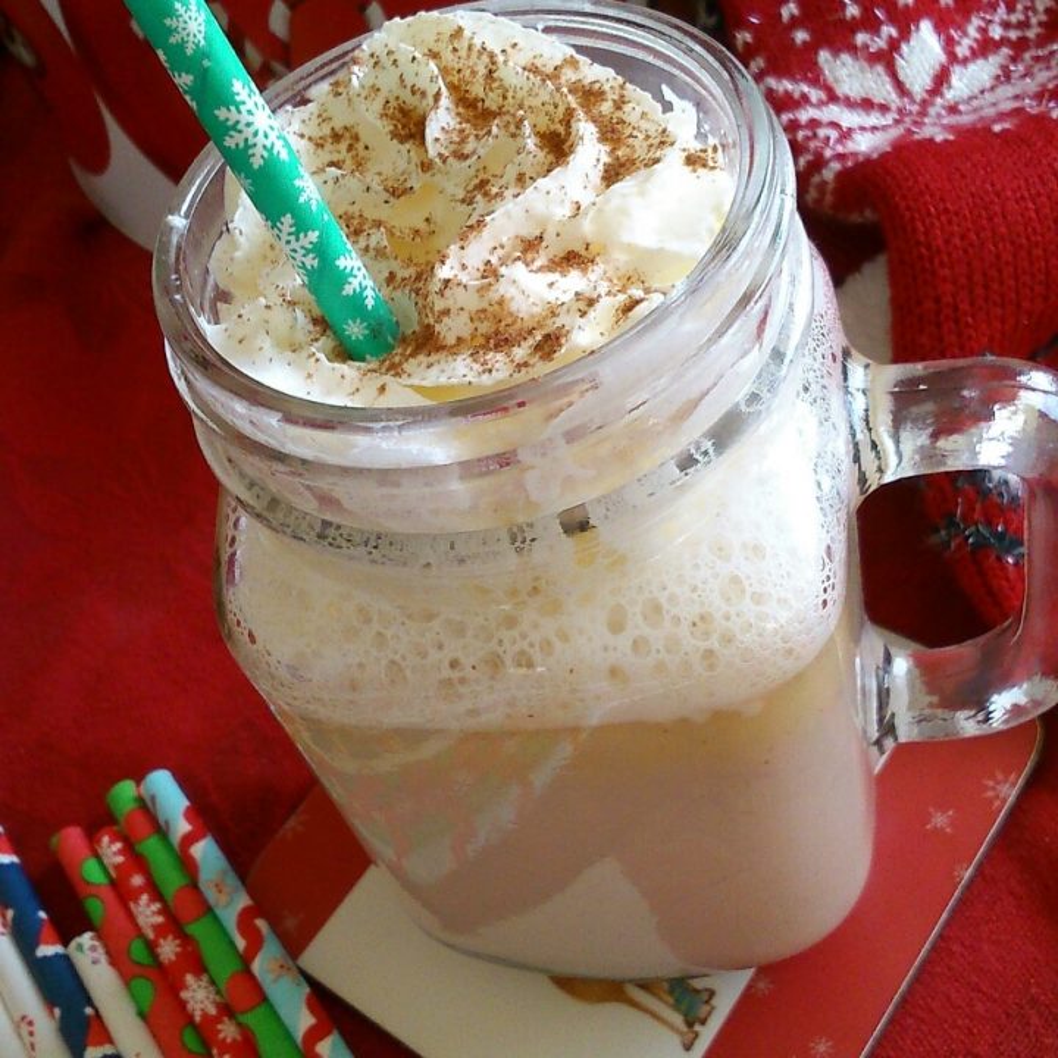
the white hot chocolate how wide I'd say 7.3 cm.
What width must the gripper clear to close on the whipped cream swirl? Roughly 5.9 cm.
Camera-to-white hot chocolate range? 21.2 cm, roughly.
